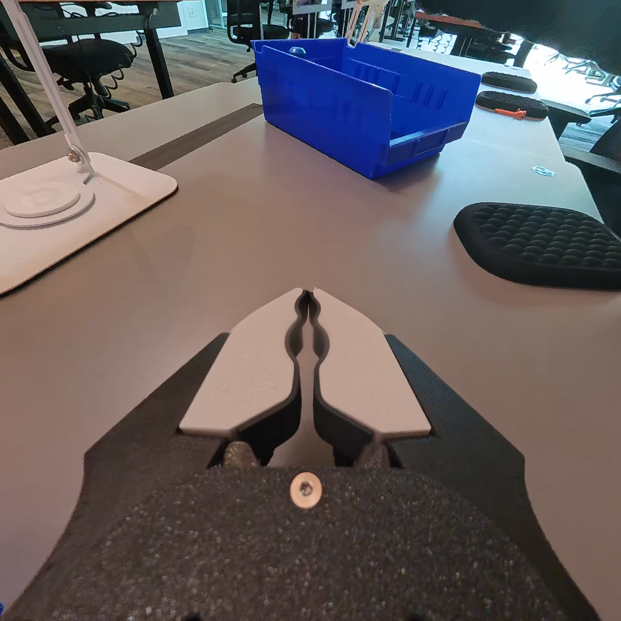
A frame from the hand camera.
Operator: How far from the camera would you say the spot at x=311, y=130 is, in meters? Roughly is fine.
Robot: 0.40 m
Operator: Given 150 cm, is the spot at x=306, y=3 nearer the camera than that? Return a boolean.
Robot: False
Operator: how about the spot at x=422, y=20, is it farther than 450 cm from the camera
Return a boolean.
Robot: False
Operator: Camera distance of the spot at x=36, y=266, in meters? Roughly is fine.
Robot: 0.22 m
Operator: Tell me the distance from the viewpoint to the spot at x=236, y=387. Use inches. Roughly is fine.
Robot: 3 in
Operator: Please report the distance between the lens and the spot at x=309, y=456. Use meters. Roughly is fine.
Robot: 0.16 m
